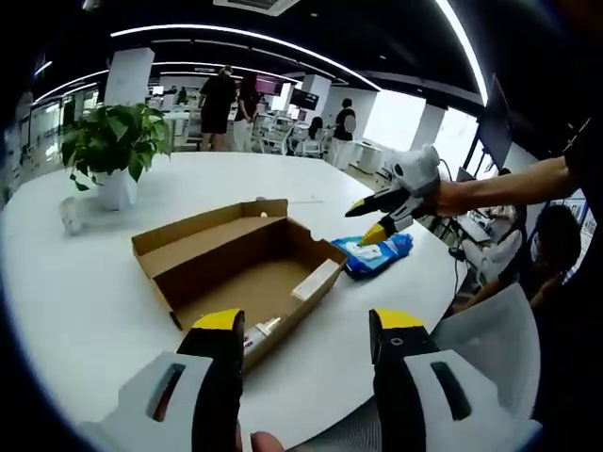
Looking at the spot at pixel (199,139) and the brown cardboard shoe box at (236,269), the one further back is the spot at pixel (199,139).
